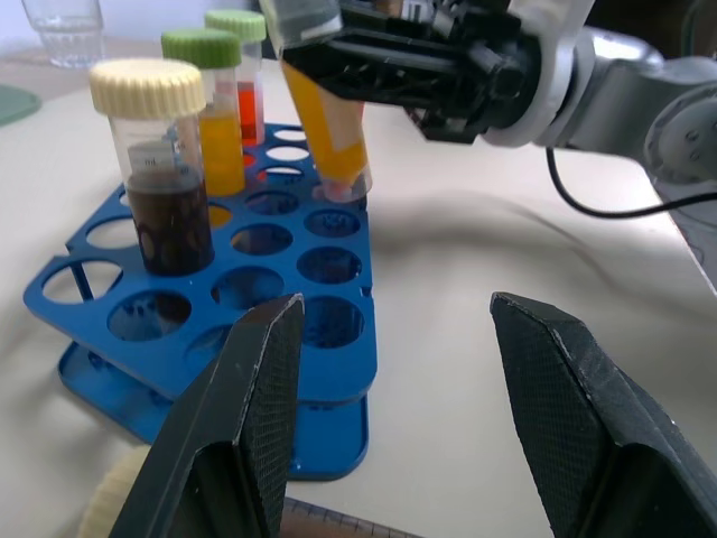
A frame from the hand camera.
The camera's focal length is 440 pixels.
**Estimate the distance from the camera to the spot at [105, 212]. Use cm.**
21.5 centimeters

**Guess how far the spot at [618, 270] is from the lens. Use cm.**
29.2 centimeters

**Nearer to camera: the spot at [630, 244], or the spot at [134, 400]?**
the spot at [134, 400]

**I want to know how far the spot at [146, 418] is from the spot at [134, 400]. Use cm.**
1.0 centimeters

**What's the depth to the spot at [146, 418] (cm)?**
16.9 centimeters

